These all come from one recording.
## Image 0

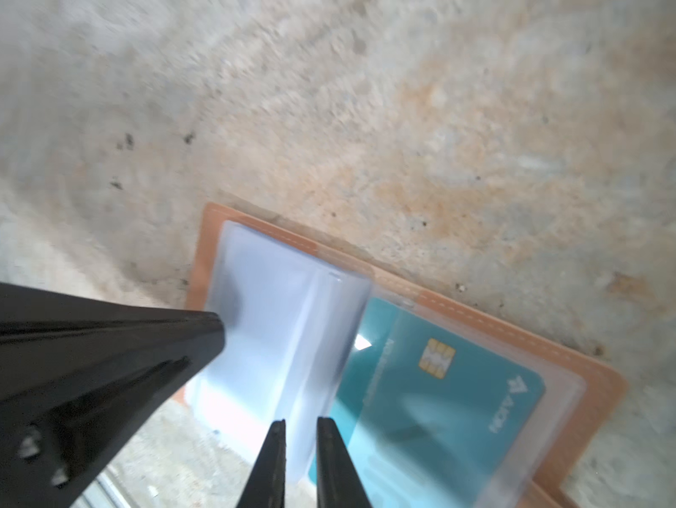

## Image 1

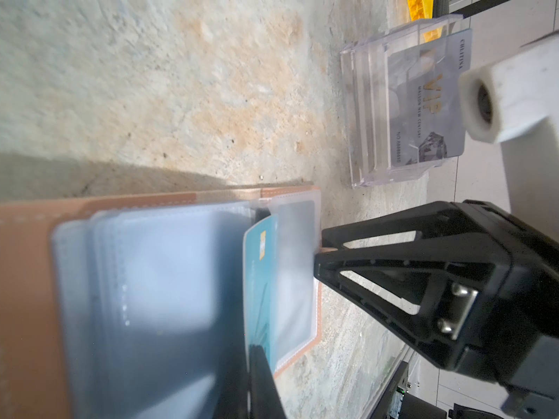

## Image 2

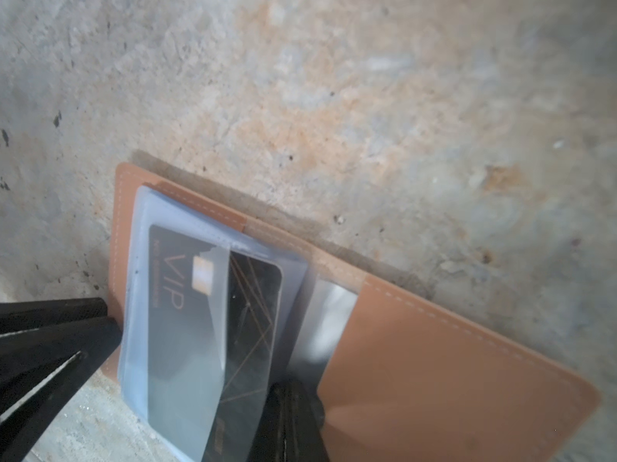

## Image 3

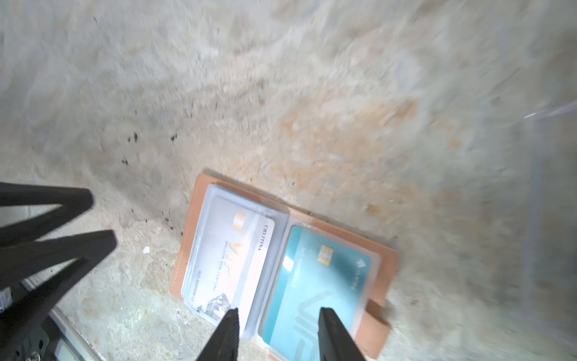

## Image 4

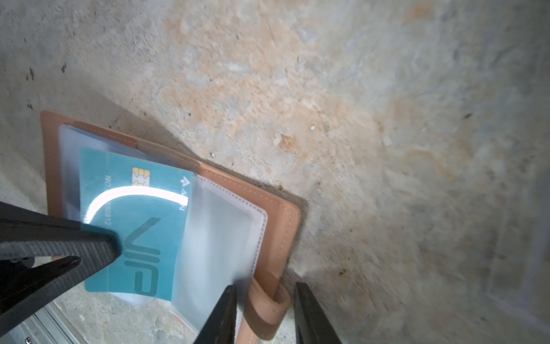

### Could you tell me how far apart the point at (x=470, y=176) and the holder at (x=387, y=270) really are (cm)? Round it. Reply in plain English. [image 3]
About 7 cm apart.

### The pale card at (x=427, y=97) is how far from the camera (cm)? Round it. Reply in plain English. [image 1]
I'd estimate 21 cm.

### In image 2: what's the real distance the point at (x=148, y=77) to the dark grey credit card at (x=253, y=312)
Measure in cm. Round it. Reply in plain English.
9 cm

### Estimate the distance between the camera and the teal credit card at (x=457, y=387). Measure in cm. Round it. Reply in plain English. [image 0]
10 cm.

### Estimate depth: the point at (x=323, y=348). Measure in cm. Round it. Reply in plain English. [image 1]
I'd say 18 cm.

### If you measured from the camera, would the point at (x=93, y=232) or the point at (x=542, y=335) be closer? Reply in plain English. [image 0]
The point at (x=542, y=335).

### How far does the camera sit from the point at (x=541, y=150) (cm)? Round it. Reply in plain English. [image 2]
7 cm, roughly.

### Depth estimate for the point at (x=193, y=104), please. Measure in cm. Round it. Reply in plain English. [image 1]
Its depth is about 8 cm.

